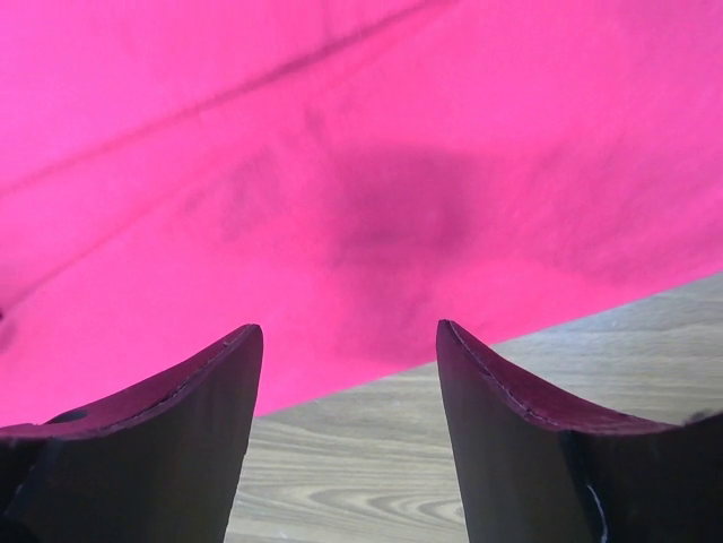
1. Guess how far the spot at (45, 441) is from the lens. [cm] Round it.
5 centimeters.
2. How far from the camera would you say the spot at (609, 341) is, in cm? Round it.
20 centimeters.
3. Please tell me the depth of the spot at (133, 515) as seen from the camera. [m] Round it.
0.07 meters.
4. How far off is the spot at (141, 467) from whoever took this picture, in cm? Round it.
7 centimeters.
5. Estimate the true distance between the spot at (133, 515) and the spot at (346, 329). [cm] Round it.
15 centimeters.
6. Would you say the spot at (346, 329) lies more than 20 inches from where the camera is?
No.
